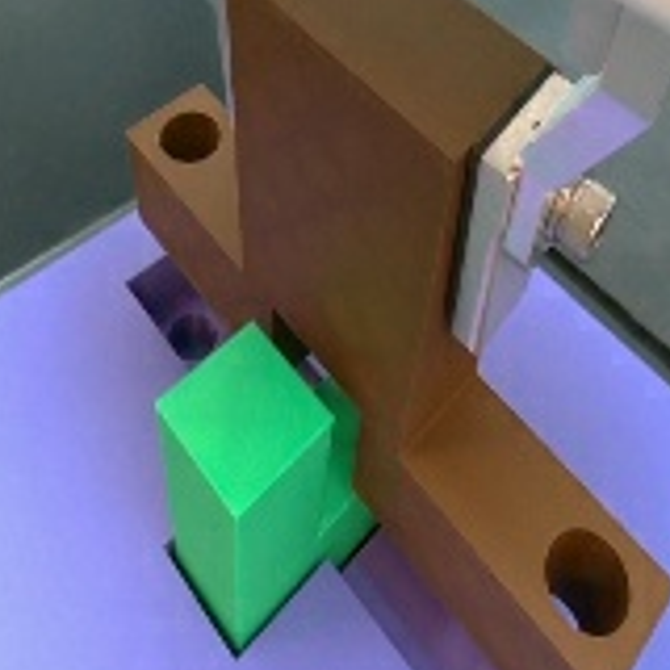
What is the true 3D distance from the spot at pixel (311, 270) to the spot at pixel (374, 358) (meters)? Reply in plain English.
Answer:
As the crow flies, the spot at pixel (311, 270) to the spot at pixel (374, 358) is 0.021 meters.
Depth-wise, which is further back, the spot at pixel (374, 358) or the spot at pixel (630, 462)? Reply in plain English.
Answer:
Between the spot at pixel (374, 358) and the spot at pixel (630, 462), the one lying at greater depth is the spot at pixel (630, 462).
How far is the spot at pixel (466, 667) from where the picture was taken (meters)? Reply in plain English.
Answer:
The spot at pixel (466, 667) lies at roughly 0.203 meters from the camera.
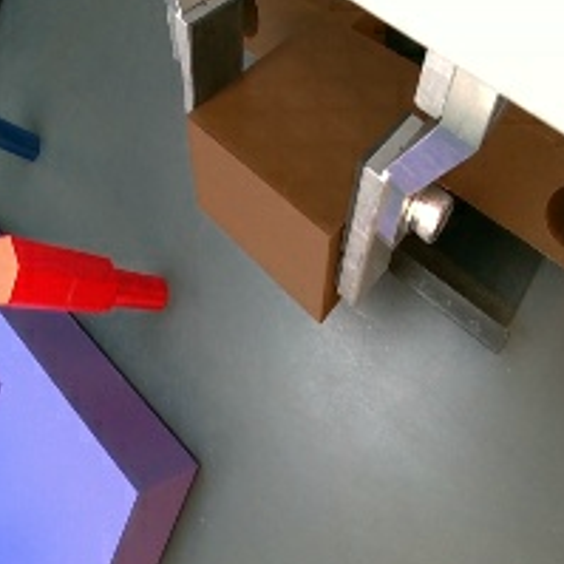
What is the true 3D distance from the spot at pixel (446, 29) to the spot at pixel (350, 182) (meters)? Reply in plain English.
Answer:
As the crow flies, the spot at pixel (446, 29) to the spot at pixel (350, 182) is 0.070 meters.
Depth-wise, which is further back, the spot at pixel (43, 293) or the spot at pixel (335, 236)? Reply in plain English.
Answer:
Between the spot at pixel (43, 293) and the spot at pixel (335, 236), the one lying at greater depth is the spot at pixel (43, 293).
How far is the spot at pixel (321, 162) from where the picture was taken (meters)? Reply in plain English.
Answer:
The spot at pixel (321, 162) lies at roughly 0.145 meters from the camera.
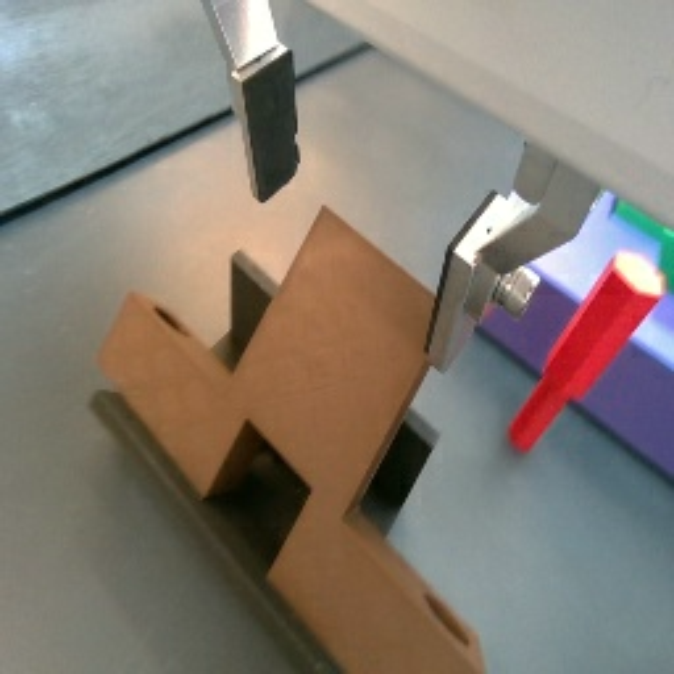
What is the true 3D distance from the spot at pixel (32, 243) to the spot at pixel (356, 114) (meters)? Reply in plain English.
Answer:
As the crow flies, the spot at pixel (32, 243) to the spot at pixel (356, 114) is 0.297 meters.
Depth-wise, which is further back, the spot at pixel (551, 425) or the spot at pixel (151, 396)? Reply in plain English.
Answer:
Between the spot at pixel (551, 425) and the spot at pixel (151, 396), the one lying at greater depth is the spot at pixel (551, 425).
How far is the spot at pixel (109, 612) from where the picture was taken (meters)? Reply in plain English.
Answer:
The spot at pixel (109, 612) lies at roughly 0.164 meters from the camera.
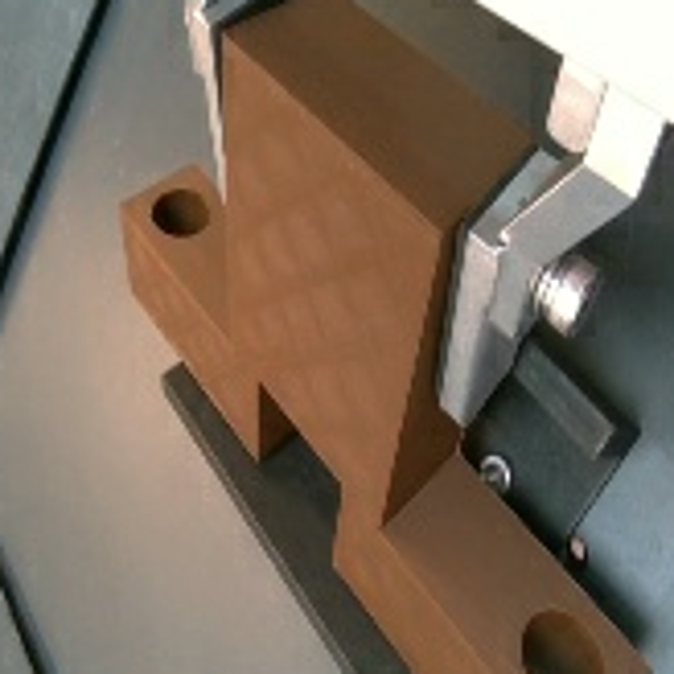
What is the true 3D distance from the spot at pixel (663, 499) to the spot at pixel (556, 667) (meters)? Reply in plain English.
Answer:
As the crow flies, the spot at pixel (663, 499) to the spot at pixel (556, 667) is 0.046 meters.
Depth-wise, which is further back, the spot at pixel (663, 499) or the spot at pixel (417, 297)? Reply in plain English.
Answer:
Between the spot at pixel (663, 499) and the spot at pixel (417, 297), the one lying at greater depth is the spot at pixel (663, 499).
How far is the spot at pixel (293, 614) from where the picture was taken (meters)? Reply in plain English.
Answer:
The spot at pixel (293, 614) lies at roughly 0.229 meters from the camera.
